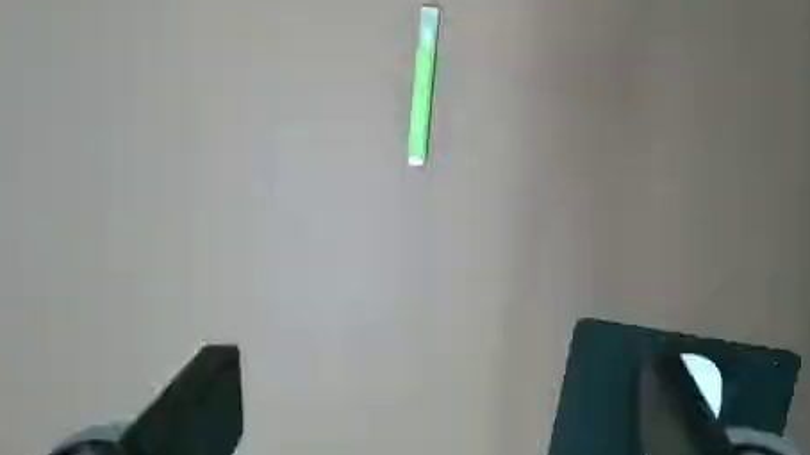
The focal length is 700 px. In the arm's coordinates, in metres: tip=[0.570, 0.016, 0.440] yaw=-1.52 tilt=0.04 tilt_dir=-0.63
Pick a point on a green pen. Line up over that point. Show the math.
Green pen: pixel (430, 13)
Going straight down, the gripper lands at: (468, 145)
Error right in the image ≈ -0.030 m
Error up in the image ≈ 0.112 m
Image right, in the arm's axes = (cos(yaw), sin(yaw)) = (cos(-1.52), sin(-1.52)) = (0.051, -0.999)
Image up, in the arm's axes = (-sin(yaw), cos(yaw)) = (0.999, 0.051)
Move = error right × image right + error up × image up = -0.030 × (0.051, -0.999) + 0.112 × (0.999, 0.051) = (0.110, 0.036) m
Goal = tip + move = (0.570, 0.016) + (0.110, 0.036) = (0.680, 0.052) m
Distance to move = √(0.110² + 0.036²) = 0.116 m
Lined up before the move (within 0.02 m)? 0.116 ≥ 0.02, so no
